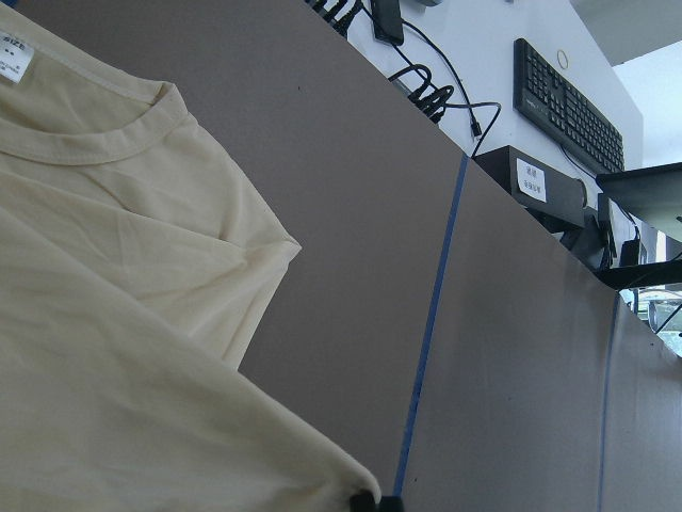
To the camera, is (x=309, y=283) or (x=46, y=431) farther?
(x=309, y=283)

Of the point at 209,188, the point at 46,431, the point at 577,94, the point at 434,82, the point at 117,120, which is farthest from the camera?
the point at 577,94

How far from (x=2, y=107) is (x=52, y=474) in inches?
7.70

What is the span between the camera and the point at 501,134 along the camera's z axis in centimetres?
82.0

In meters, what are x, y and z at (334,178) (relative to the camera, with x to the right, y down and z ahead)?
(-0.006, -0.069, 0.424)

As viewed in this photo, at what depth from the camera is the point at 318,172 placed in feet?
1.356

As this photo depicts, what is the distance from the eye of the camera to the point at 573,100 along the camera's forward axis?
1.002 m

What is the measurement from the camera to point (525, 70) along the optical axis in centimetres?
87.8

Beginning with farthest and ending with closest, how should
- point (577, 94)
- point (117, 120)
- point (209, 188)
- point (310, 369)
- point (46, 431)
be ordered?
point (577, 94), point (310, 369), point (209, 188), point (117, 120), point (46, 431)

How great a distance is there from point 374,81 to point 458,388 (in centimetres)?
31.3

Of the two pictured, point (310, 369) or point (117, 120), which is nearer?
point (117, 120)

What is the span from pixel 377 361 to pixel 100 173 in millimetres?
261

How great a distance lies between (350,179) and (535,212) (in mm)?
412

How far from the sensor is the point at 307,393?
37.8cm

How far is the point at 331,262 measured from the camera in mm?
411

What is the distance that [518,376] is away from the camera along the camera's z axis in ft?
1.888

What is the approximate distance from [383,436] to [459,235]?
22.9 cm

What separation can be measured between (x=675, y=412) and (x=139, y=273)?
1.000 metres

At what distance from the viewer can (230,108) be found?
1.199 ft

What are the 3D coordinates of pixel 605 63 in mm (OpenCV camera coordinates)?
(645, -477, 1207)

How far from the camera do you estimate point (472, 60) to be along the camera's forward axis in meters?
0.799

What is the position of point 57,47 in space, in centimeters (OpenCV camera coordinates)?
(-16.8, -12.5, 29.1)

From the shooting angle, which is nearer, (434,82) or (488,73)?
(434,82)
